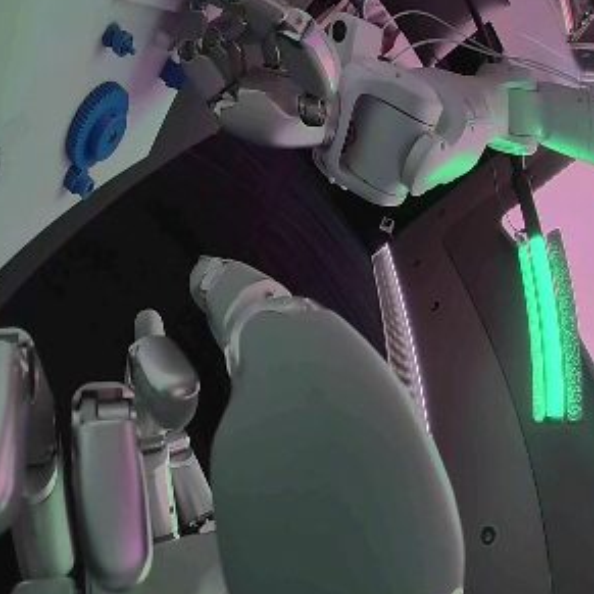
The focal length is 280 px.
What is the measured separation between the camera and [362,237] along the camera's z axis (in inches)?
108.76

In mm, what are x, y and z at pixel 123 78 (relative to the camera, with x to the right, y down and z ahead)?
(-124, -150, 172)

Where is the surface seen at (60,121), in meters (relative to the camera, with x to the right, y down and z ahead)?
(-0.145, -0.106, 0.129)

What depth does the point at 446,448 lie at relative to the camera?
138.9 centimetres

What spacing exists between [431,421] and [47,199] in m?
1.824

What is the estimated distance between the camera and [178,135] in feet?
1.435

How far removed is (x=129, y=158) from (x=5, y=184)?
199 mm

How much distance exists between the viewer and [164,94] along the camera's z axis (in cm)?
26.4

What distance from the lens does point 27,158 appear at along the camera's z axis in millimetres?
114

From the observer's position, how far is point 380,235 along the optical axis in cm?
278.2

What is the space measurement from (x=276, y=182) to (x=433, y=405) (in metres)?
1.469

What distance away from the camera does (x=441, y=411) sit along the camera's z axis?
5.047 ft

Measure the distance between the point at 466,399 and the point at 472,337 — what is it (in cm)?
34.5

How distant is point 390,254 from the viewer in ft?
9.045

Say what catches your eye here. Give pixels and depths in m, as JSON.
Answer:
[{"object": "gear", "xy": [103, 115], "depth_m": 0.158}]
